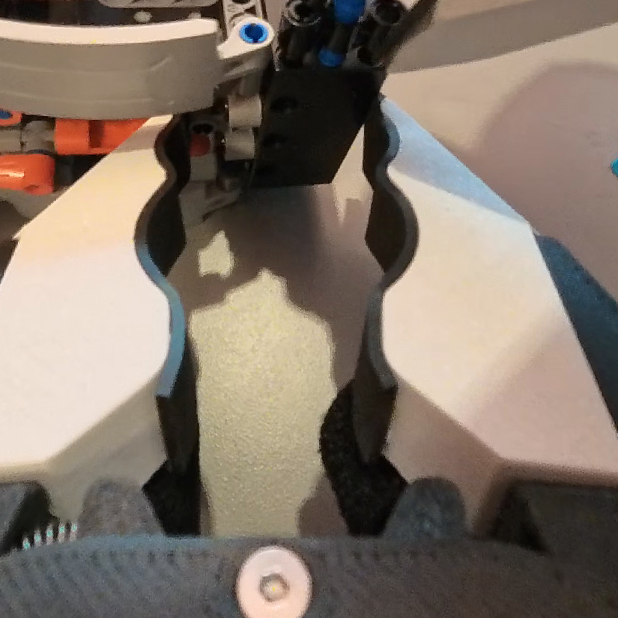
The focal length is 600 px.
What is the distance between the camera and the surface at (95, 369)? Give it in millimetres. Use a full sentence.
In this image, the depth of the surface at (95, 369) is roughly 74 millimetres.

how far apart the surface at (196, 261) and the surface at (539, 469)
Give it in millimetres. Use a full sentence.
The direct distance between the surface at (196, 261) and the surface at (539, 469) works out to 121 millimetres.

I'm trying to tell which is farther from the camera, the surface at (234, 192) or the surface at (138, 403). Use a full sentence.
Between the surface at (234, 192) and the surface at (138, 403), the greater distance from the camera belongs to the surface at (234, 192).

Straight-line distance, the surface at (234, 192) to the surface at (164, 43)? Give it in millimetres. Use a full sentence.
The vector from the surface at (234, 192) to the surface at (164, 43) has a length of 74 millimetres.

